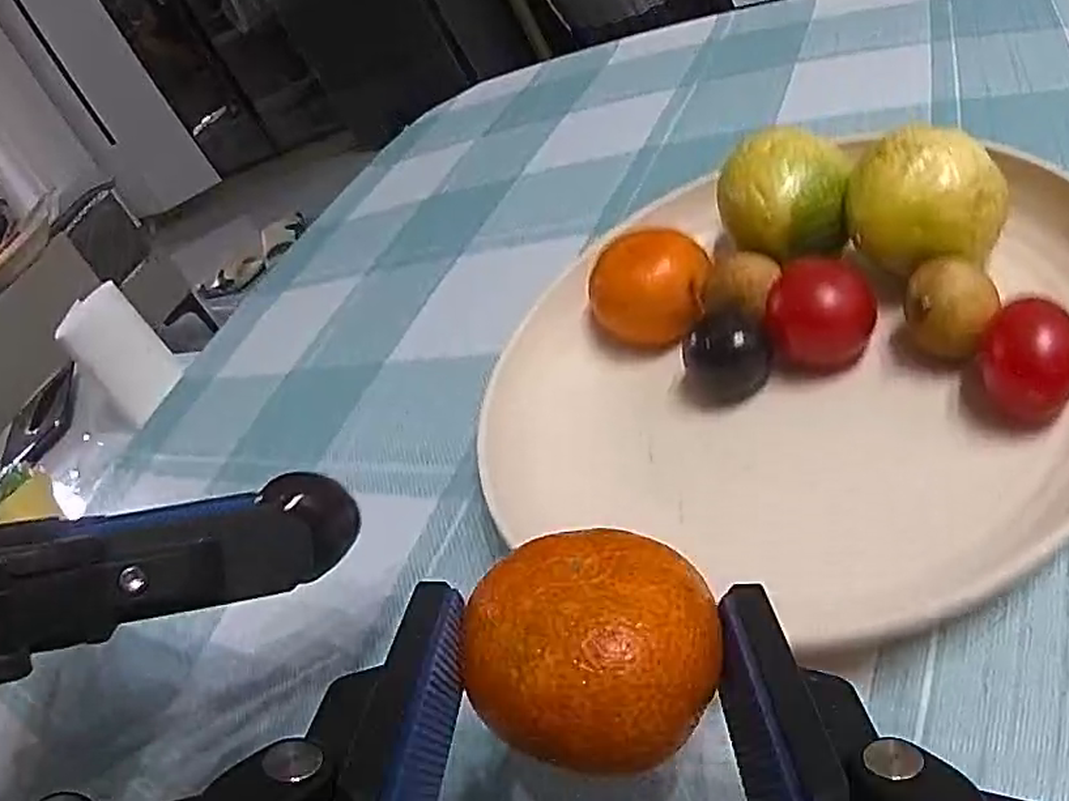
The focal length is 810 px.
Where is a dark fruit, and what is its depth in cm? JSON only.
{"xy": [323, 510], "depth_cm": 17.0}
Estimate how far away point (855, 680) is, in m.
0.163
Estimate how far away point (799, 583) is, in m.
0.183
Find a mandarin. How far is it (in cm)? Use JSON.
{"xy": [592, 651], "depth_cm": 10.2}
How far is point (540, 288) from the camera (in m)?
0.339
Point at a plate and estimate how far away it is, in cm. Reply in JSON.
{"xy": [812, 541], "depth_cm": 19.0}
